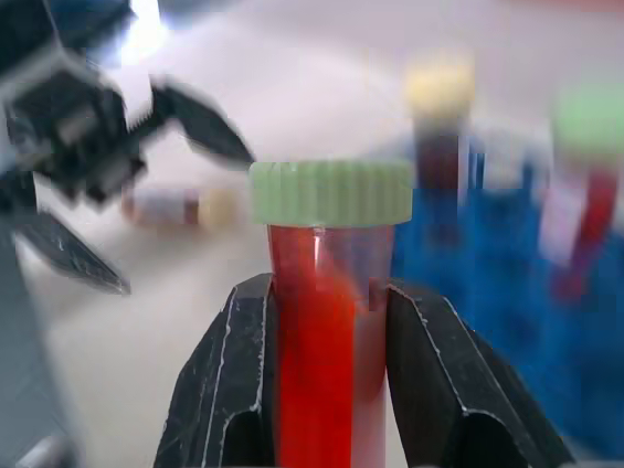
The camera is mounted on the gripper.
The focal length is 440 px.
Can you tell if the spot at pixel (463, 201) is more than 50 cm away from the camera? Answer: No.
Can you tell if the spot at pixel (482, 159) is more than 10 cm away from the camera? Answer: Yes.
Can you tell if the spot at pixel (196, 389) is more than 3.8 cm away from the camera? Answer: Yes.
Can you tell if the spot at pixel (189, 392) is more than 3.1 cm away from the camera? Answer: Yes.
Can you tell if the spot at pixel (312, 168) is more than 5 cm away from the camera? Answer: Yes.
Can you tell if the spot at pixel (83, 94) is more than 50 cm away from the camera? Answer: No.
